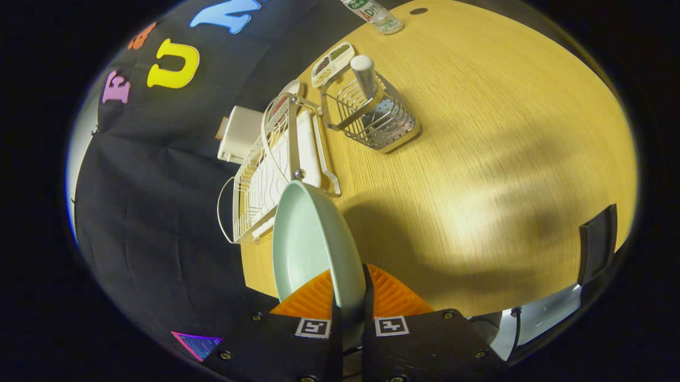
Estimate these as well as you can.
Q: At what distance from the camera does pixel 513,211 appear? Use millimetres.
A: 132
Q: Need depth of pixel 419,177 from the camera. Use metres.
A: 0.216
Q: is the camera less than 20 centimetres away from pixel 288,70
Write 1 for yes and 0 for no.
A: 0
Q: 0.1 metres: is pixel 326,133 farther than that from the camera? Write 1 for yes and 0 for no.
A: 1
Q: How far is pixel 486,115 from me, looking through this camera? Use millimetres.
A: 158
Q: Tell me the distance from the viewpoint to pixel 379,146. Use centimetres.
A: 23.3
